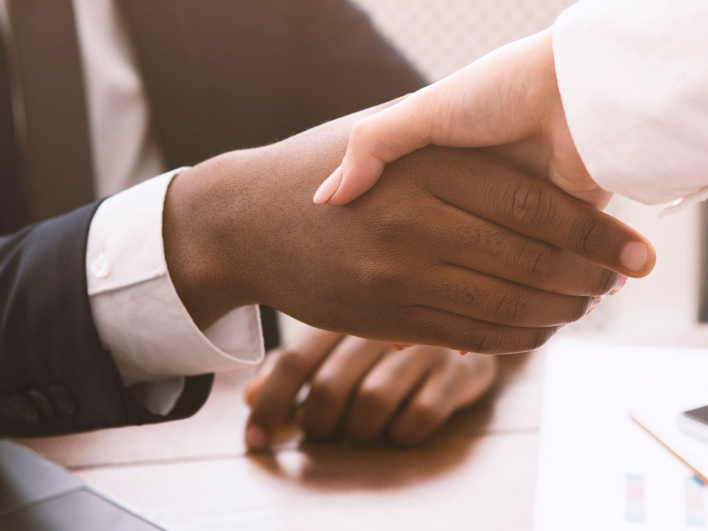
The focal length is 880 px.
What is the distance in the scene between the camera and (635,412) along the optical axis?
1.96ft

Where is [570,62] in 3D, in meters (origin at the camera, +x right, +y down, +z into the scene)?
(0.10, -0.09, 0.40)

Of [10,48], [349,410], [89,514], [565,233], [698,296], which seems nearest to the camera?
[565,233]

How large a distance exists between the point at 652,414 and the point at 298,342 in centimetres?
26

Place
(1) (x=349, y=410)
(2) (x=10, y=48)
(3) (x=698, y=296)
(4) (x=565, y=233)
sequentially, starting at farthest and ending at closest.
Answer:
(3) (x=698, y=296) > (2) (x=10, y=48) > (1) (x=349, y=410) > (4) (x=565, y=233)

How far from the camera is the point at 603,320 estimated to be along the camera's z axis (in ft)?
7.53

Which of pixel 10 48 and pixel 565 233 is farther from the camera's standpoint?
pixel 10 48

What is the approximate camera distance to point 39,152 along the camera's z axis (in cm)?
100

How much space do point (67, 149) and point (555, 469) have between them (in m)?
0.70

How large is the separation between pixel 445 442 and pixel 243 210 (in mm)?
249

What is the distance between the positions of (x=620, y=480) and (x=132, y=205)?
34 centimetres

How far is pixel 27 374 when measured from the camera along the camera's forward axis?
0.56m

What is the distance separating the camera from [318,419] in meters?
0.63

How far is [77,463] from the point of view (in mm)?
620

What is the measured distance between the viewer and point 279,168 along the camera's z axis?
1.60 ft

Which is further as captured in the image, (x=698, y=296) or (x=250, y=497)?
(x=698, y=296)

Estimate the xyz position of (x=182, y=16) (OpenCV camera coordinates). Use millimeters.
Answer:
(-214, -311, 1104)

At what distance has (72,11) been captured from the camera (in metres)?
1.01

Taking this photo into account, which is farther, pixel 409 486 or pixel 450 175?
pixel 409 486

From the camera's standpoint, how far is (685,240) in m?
1.98

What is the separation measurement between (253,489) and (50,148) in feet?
1.91

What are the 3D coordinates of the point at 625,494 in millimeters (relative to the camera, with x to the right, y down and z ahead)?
(161, 136, 514)

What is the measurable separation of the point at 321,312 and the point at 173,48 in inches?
27.9
